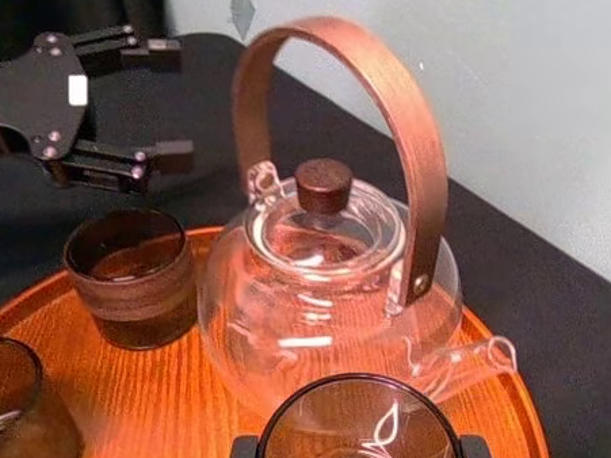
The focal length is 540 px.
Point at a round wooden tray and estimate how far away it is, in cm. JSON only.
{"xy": [157, 418], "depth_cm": 28.9}
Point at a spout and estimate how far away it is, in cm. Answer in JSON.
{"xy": [447, 370], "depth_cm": 24.1}
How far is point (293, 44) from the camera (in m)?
0.616
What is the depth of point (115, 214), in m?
0.327
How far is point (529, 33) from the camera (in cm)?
36.0
